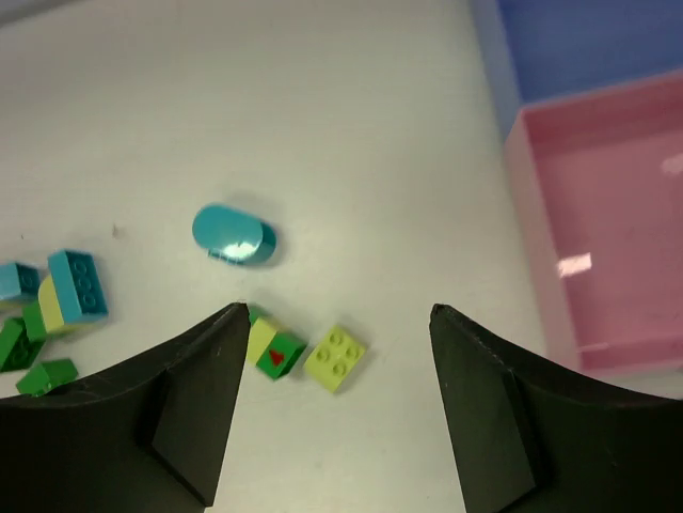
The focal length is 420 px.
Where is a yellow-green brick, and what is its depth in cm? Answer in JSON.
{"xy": [335, 357], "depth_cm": 31.6}
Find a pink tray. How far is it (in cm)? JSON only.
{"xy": [614, 214], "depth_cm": 30.5}
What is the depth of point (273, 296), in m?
0.35
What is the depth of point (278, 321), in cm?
34.8
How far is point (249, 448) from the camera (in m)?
0.34
